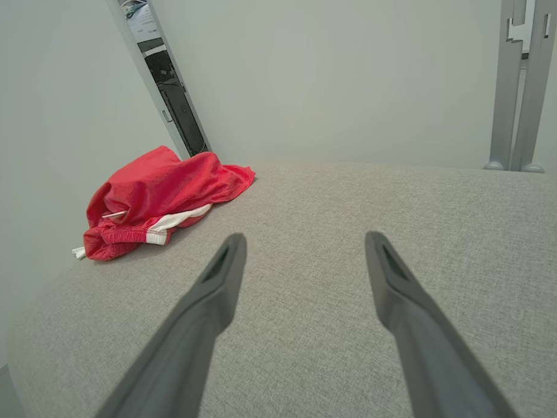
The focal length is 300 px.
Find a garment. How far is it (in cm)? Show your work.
Location: (161, 192)
Edge pixels: (84, 246), (216, 157)
Span in pixels = sqrt((216 - 84)^2 + (246 - 157)^2) = 159 px
True span ≈ 22.6 cm
Depth = focal length * true span / span in pixels = 300 * 22.6 / 159 = 42.6 cm
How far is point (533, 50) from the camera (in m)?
0.487
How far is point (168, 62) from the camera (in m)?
1.040
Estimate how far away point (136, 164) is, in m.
0.444
